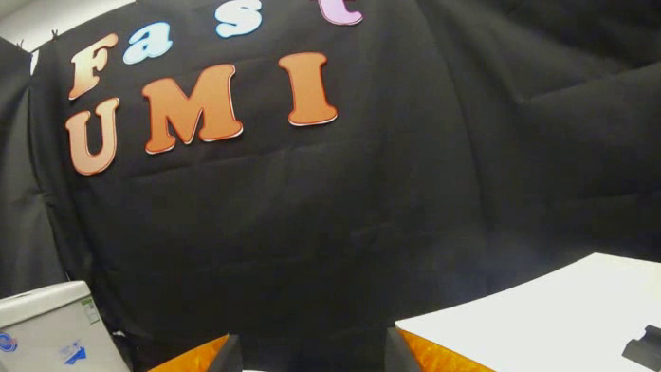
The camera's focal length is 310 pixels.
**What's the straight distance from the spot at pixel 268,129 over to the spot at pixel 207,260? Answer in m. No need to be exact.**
0.66 meters

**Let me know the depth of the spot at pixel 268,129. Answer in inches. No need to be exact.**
45 inches

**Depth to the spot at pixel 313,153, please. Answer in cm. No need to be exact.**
115 centimeters

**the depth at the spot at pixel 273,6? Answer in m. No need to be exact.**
1.12 meters

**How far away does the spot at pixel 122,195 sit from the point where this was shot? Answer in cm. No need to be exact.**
112 centimeters

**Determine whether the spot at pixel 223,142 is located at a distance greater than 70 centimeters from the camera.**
yes

